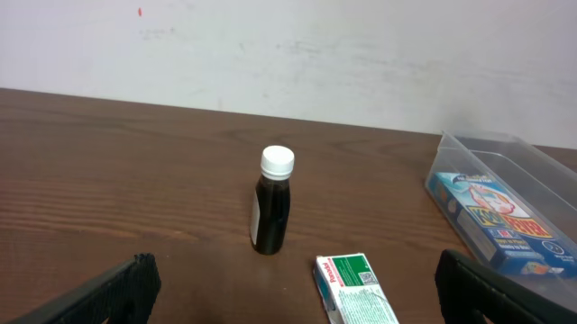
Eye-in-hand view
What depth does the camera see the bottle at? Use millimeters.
277 mm
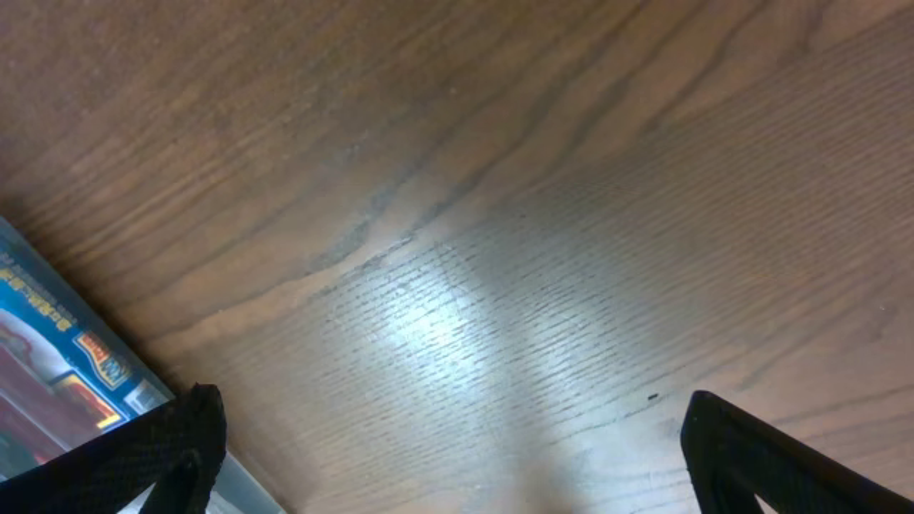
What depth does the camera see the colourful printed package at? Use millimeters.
243 mm
